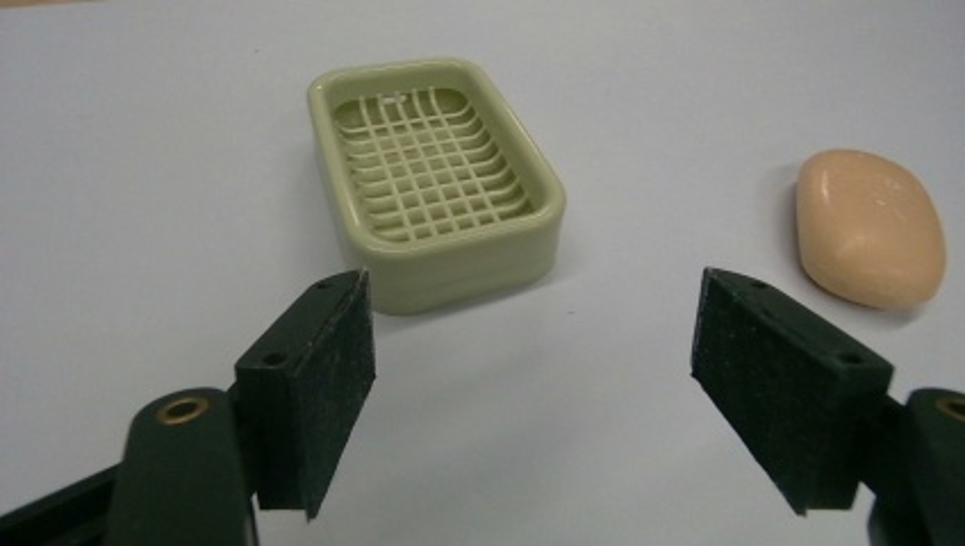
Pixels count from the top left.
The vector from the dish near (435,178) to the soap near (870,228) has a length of 182 millimetres.
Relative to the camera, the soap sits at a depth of 203 millimetres.
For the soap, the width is 59 millimetres.
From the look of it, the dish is 211 millimetres from the camera.
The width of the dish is 84 millimetres.
